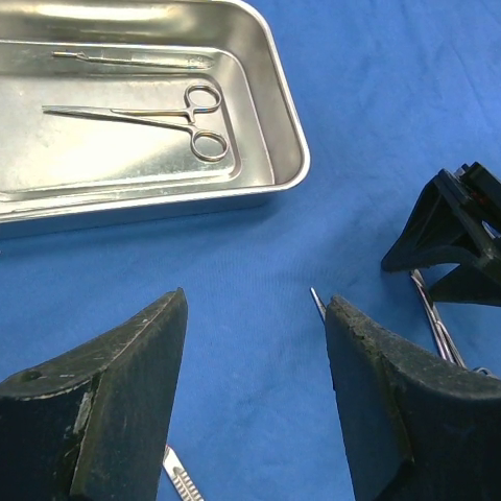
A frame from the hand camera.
1. So is the thin metal instrument at (174,469) closer to the fingertips, or the tray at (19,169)?
The thin metal instrument
